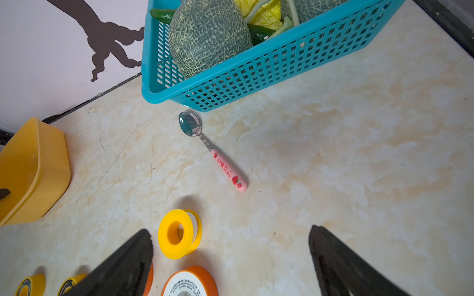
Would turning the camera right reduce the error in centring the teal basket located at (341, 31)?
yes
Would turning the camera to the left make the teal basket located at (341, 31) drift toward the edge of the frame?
yes
